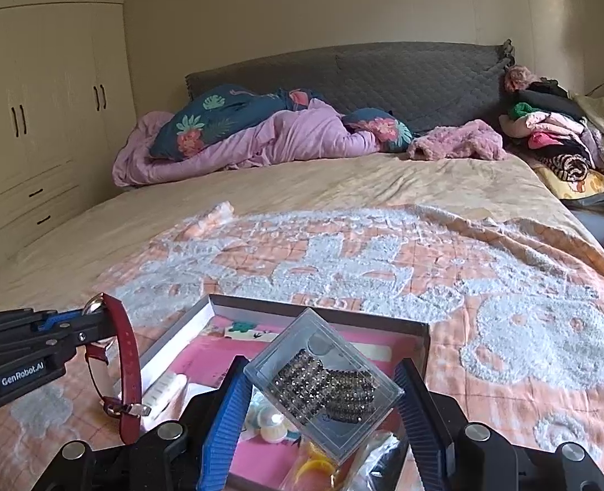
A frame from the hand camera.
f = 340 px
- Length of the straight line joining the point at (345,427) and the point at (115,110)? Give it in metres.
- Approx. 3.08 m
- Compute the norm of the vector from the point at (271,55) to the point at (217,410). Give it in metres.
- Approx. 2.46 m
- Find the depth of the point at (97,34). Give it in metres.
- Approx. 2.05 m
- How much deeper does the point at (403,133) sit in the image than the point at (217,410)? Give it in metres.
- Approx. 1.35 m
- Let me know the depth of the point at (345,427). Give it in metres.
- Approx. 0.09 m
